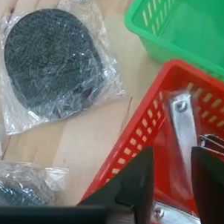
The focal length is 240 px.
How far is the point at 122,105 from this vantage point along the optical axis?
200 mm

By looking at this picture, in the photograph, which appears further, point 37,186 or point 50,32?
point 50,32

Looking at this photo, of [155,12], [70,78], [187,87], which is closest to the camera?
[187,87]

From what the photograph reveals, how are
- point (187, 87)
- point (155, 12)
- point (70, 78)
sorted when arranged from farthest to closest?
point (70, 78) → point (155, 12) → point (187, 87)

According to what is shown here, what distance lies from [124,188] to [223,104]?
0.107 meters

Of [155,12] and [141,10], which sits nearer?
[141,10]

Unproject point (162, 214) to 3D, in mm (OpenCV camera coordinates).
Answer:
(35, 72, 165)

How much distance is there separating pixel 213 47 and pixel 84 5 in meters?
0.120

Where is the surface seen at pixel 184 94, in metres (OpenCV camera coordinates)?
(0.049, -0.012, 0.157)

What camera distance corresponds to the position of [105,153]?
7.65 inches

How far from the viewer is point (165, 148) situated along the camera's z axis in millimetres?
188

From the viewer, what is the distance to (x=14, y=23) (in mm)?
228

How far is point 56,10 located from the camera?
21.6 cm

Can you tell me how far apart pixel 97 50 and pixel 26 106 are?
0.239ft

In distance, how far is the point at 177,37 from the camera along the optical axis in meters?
0.204

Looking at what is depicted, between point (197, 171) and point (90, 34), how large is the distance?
6.35 inches

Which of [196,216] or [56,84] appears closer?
[196,216]

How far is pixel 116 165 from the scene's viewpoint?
146 millimetres

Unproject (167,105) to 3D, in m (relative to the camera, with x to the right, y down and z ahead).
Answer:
(0.040, -0.005, 0.168)

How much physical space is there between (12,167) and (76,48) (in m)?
0.106

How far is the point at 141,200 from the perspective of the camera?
6.1 centimetres

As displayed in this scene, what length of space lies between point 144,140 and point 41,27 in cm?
12.8

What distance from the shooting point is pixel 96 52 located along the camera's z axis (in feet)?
0.674
